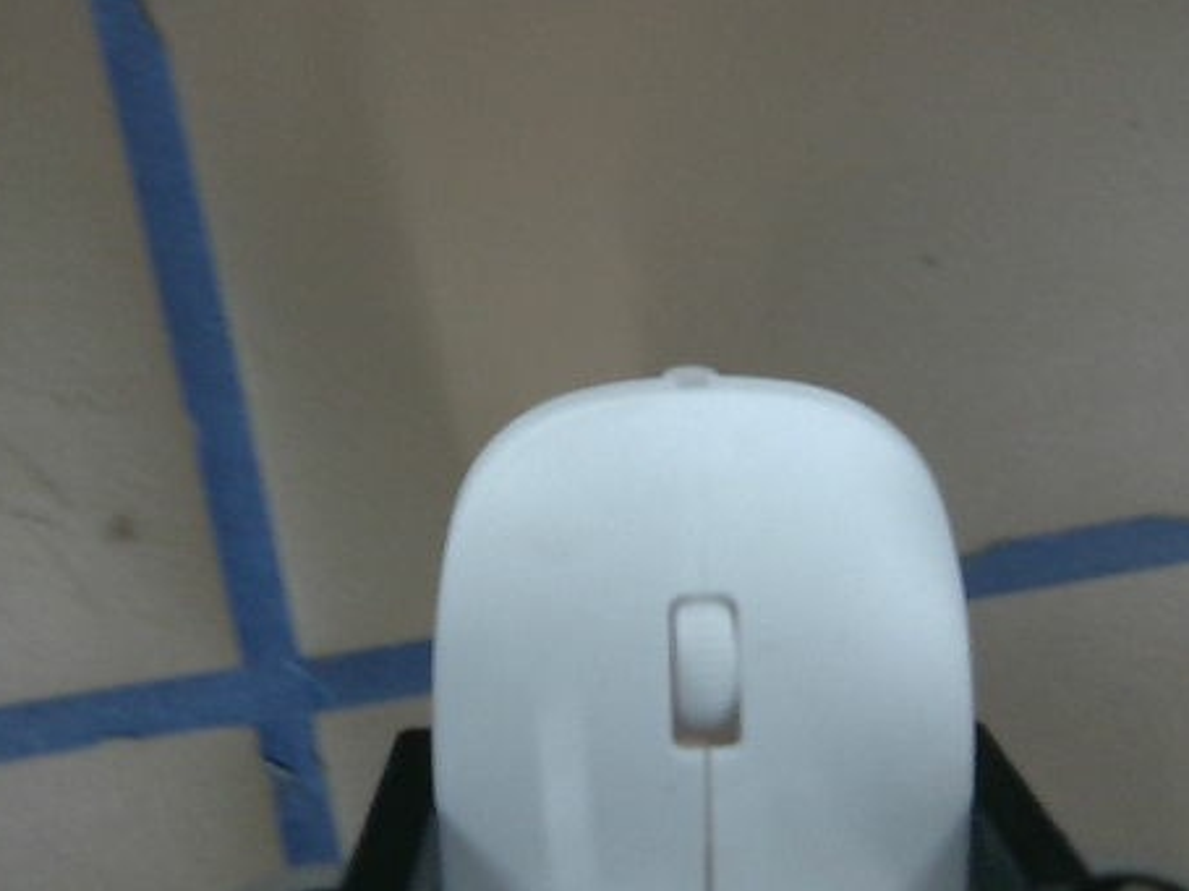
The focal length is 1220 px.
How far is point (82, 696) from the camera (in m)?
0.207
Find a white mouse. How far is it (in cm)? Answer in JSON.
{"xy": [701, 740], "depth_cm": 12.5}
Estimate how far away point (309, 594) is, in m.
0.208
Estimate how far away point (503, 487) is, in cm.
12.6
